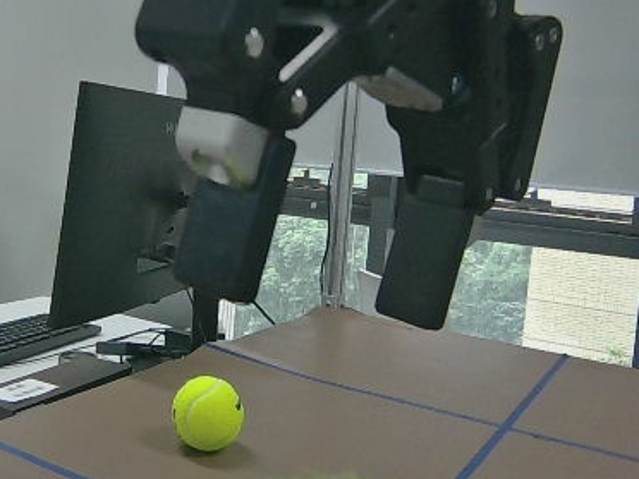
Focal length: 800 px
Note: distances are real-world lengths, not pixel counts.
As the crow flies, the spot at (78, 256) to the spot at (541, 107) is 32.2 in.
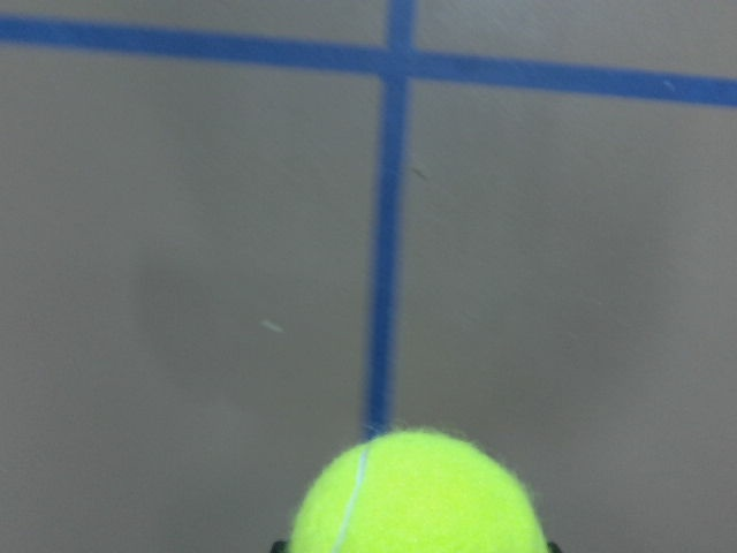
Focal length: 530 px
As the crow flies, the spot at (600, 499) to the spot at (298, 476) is 5.3 in.
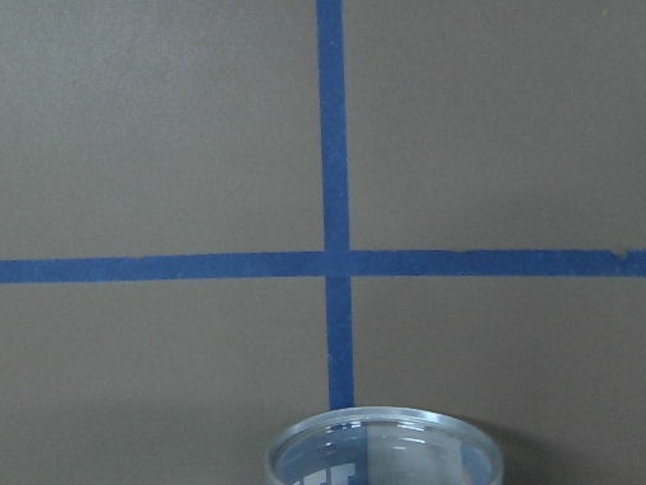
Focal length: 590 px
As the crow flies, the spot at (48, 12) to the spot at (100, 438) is 7.0 in.
